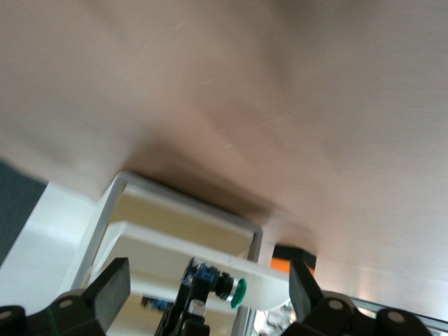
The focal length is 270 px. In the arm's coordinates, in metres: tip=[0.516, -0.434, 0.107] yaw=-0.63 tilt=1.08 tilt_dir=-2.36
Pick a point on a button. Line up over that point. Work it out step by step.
Button: at (237, 292)
Where the gripper would land: (251, 121)
Offset right in the image ≈ 0.022 m, after correcting for the viewing angle (in raw pixels, the point is left of the landing spot)
Offset up in the image ≈ -0.170 m
Image right, in the arm's axes = (cos(yaw), sin(yaw)) = (cos(-0.63), sin(-0.63)) = (0.808, -0.589)
Image up, in the arm's axes = (-sin(yaw), cos(yaw)) = (0.589, 0.808)
Move = offset right × image right + offset up × image up = 0.022 × (0.808, -0.589) + (-0.170) × (0.589, 0.808) = (-0.082, -0.150) m
Goal = tip + move = (0.516, -0.434) + (-0.082, -0.150) = (0.434, -0.584) m
Length of the move = √((-0.082)² + (-0.150)²) = 0.171 m
Lined up to begin with (within 0.02 m)? 0.171 ≥ 0.02, so no
